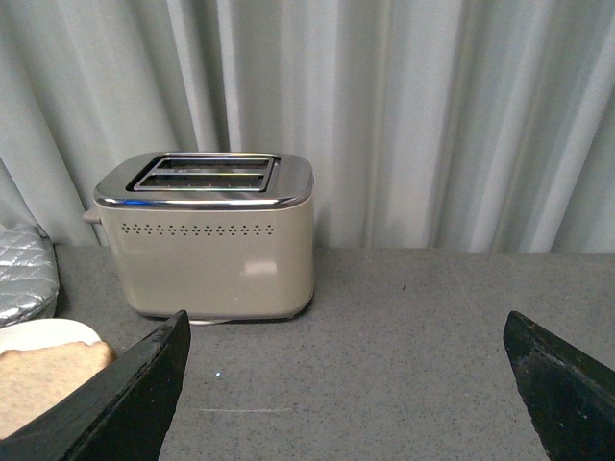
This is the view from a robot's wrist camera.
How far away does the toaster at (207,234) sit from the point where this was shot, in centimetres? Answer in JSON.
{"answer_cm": 42.2}
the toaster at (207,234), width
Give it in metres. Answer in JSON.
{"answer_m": 0.238}
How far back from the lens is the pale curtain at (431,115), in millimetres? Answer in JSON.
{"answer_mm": 543}
